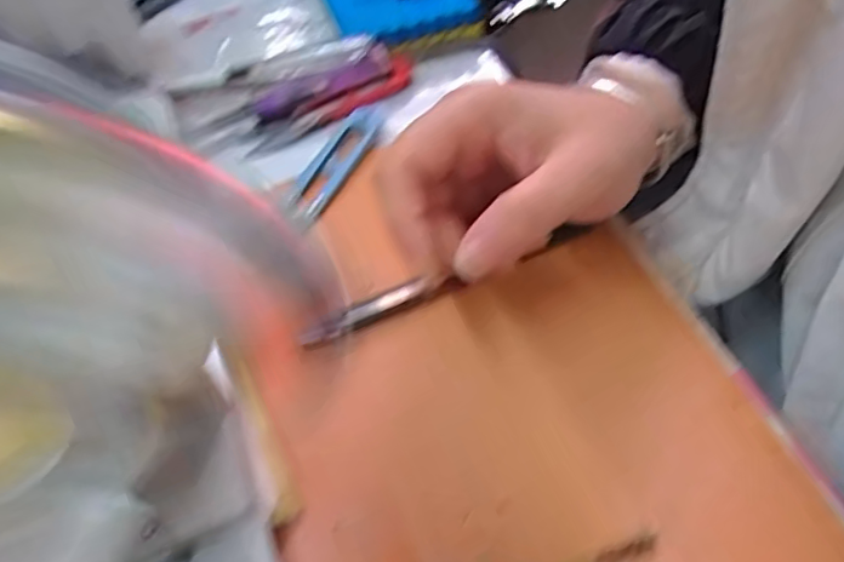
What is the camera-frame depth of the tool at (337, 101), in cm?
37.4
